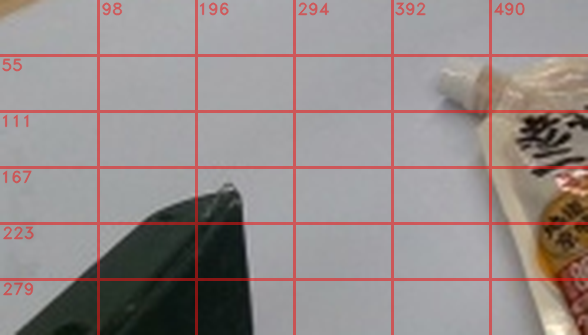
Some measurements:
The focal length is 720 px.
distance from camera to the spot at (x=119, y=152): 326 millimetres
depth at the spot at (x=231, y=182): 297 millimetres
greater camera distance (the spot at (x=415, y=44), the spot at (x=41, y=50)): the spot at (x=41, y=50)
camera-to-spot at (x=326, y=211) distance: 273 millimetres
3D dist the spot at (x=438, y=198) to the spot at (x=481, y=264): 34 millimetres
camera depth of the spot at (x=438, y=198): 263 millimetres
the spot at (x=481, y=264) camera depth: 239 millimetres
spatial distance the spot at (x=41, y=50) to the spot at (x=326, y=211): 196 millimetres
